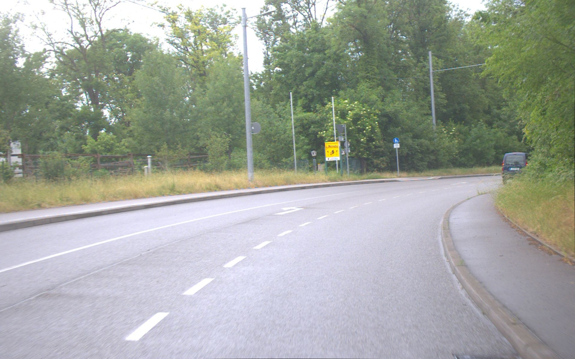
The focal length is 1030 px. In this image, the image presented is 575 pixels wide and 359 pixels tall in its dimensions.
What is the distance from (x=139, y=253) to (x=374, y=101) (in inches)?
2417

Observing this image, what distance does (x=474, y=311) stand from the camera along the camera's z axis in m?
10.5

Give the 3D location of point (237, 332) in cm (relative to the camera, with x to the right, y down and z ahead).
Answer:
(-43, 139, 911)

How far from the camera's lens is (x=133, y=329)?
9067mm

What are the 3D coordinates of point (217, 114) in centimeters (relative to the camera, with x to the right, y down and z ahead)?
(-391, -350, 5869)

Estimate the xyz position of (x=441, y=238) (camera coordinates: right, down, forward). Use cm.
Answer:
(297, 119, 1952)

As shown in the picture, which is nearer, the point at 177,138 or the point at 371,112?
the point at 177,138

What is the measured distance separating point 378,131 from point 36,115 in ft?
119

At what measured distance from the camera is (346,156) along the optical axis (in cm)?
6636

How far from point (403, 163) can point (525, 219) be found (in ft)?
195

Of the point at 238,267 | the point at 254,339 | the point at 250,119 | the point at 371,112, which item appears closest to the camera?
the point at 254,339

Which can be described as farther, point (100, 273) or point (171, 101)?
point (171, 101)

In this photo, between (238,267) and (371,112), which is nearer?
(238,267)

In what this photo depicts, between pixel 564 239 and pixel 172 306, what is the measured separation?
6.57 metres

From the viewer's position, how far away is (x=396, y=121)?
7833 cm

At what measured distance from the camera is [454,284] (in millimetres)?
12737

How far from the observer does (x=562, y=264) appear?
42.5ft

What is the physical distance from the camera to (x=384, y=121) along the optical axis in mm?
75794

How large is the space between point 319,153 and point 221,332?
69636 mm

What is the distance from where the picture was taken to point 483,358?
811 centimetres

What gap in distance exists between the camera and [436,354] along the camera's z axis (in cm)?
819

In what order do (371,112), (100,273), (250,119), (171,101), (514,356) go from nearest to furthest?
(514,356)
(100,273)
(171,101)
(250,119)
(371,112)

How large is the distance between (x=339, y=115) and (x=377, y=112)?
341cm
